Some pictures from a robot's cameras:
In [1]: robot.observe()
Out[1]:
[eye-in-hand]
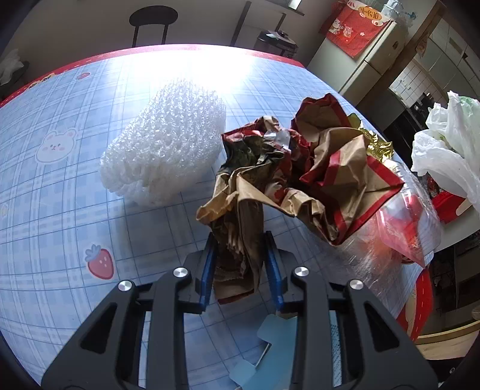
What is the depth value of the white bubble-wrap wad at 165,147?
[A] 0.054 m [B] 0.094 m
[B]

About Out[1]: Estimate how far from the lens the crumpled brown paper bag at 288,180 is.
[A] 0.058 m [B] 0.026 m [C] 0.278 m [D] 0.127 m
[D]

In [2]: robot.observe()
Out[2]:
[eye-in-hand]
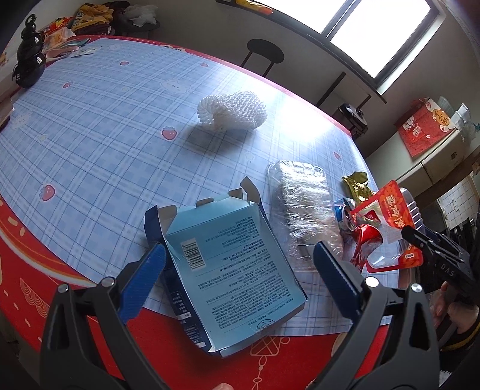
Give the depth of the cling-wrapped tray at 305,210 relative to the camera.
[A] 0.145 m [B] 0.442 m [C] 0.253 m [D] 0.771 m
[C]

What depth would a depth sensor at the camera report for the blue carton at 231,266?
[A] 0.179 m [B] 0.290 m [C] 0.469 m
[A]

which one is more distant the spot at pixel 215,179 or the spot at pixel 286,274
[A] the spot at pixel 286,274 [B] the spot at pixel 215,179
[B]

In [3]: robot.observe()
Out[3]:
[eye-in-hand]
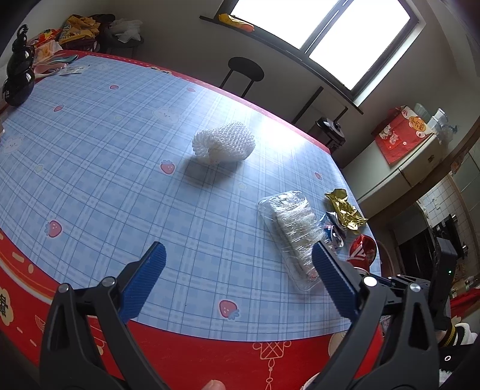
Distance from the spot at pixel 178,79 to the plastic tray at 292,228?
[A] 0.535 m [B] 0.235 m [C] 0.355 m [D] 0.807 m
[A]

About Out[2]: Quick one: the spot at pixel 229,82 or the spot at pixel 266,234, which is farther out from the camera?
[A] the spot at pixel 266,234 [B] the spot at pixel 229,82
[B]

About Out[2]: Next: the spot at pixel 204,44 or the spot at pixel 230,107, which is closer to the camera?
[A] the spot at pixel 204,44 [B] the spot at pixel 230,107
[B]

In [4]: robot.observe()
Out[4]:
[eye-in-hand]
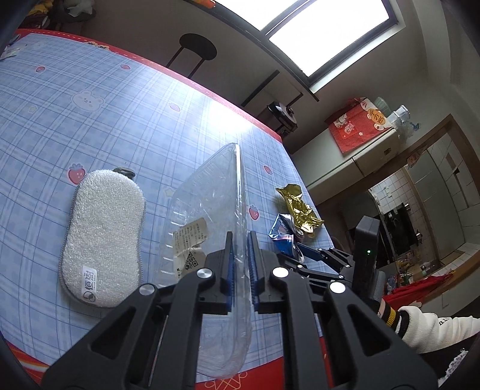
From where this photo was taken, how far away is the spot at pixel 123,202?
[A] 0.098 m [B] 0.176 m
[B]

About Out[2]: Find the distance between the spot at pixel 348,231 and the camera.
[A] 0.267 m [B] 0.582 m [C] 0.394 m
[A]

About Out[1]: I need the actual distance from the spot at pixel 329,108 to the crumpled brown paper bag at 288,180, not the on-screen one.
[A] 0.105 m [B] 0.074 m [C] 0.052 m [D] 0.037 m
[B]

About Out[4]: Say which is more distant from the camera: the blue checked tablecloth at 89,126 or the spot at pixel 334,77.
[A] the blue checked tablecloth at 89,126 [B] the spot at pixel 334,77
[B]

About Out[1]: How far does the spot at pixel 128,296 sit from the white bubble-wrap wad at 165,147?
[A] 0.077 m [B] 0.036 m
[A]

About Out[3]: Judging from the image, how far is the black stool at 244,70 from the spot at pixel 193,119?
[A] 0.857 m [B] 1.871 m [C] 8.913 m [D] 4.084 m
[A]

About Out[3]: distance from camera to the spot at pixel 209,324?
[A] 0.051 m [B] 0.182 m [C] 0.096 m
[B]

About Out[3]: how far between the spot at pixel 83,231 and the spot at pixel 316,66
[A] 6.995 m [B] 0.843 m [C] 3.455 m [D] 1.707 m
[D]

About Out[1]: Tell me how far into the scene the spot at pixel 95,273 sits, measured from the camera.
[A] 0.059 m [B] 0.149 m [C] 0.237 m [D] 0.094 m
[D]

